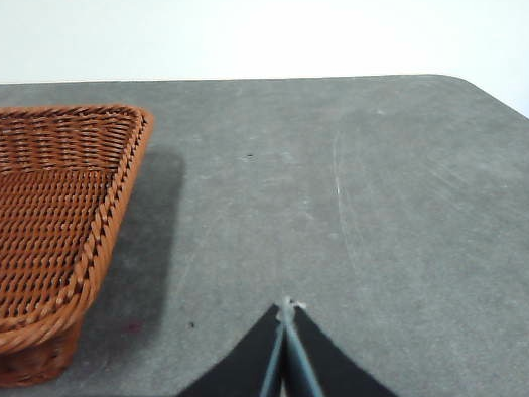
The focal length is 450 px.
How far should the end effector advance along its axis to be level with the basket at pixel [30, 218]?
About 220 millimetres
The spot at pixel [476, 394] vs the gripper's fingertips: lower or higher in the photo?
Lower
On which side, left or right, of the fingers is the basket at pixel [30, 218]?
Left
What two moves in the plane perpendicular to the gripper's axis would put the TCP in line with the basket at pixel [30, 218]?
Left by 202 millimetres, down by 51 millimetres
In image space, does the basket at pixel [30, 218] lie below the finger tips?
No
